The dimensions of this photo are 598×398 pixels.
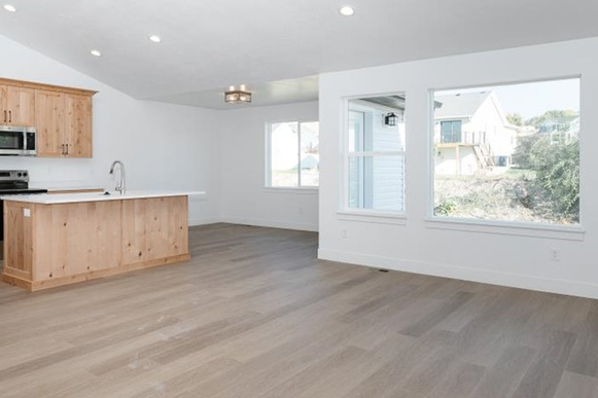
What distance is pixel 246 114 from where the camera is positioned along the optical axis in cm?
1014

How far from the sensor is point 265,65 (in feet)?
20.8

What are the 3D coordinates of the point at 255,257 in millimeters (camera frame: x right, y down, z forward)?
(-623, 818, 6617)

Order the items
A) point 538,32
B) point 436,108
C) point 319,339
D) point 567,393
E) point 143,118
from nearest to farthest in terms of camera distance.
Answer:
point 567,393, point 319,339, point 538,32, point 436,108, point 143,118

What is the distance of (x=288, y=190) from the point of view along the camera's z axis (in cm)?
959

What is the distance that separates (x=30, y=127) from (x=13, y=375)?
5.18 meters

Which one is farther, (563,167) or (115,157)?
(115,157)

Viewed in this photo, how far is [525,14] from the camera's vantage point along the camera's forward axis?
173 inches

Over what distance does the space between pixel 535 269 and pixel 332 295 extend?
2186 millimetres

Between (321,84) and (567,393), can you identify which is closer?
(567,393)

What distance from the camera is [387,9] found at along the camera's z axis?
15.1ft

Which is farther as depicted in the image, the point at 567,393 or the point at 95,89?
the point at 95,89

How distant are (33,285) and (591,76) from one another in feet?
19.6

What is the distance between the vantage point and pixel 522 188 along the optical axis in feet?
17.3

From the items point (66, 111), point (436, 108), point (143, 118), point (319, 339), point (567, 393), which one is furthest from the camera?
point (143, 118)

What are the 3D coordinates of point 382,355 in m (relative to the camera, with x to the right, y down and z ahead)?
(0.56, 1.06, 3.26)

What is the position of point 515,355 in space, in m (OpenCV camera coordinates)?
(1.48, 1.07, 3.34)

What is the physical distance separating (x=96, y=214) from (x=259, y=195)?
4.95 meters

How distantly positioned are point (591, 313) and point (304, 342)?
8.82 feet

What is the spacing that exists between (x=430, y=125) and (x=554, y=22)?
5.44 feet

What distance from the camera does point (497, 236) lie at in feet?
17.4

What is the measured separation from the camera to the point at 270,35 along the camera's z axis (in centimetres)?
549

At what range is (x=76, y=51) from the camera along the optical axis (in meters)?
6.94
